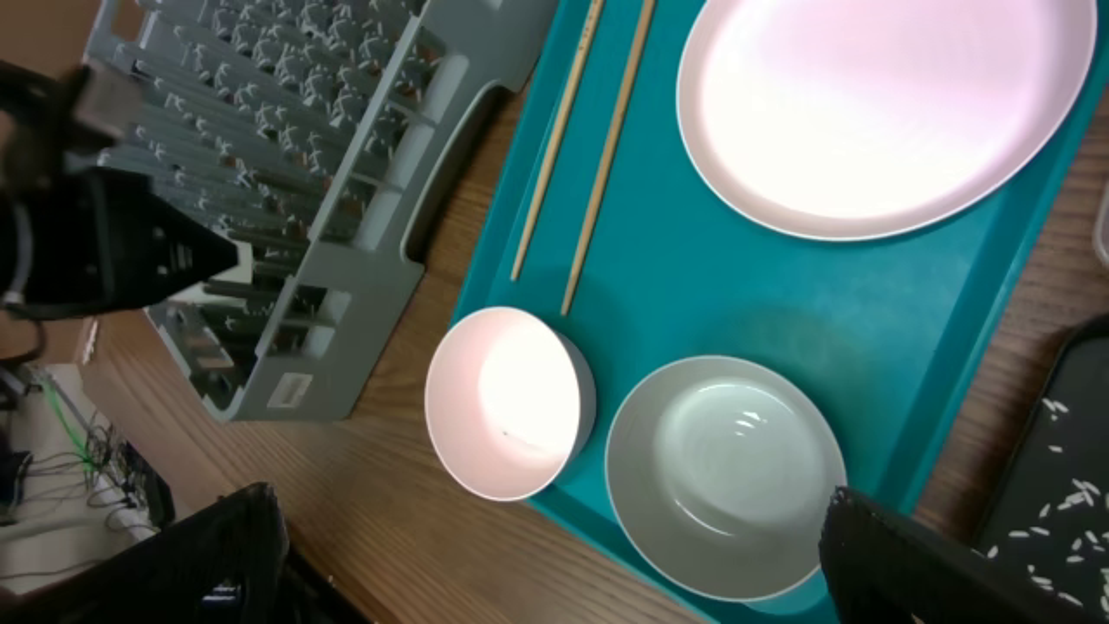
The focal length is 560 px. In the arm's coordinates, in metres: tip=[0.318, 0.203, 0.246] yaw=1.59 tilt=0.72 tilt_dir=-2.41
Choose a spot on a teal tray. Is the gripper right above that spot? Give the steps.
Teal tray: at (869, 318)
Going straight down, the gripper lands at: (773, 412)
Offset right in the image ≈ 0.048 m
Offset up in the image ≈ 0.051 m
Image right, in the arm's axes = (cos(yaw), sin(yaw)) = (cos(1.59), sin(1.59)) = (-0.019, 1.000)
Image up, in the arm's axes = (-sin(yaw), cos(yaw)) = (-1.000, -0.019)
Move = offset right · image right + offset up · image up = 0.048 · (-0.019, 1.000) + 0.051 · (-1.000, -0.019) = (-0.052, 0.047) m
Goal = tip + move = (0.318, 0.203) + (-0.052, 0.047) = (0.266, 0.250) m
Length of the move = √((-0.052)² + 0.047²) = 0.070 m
Lined up (within 0.02 m)? 0.070 ≥ 0.02, so no
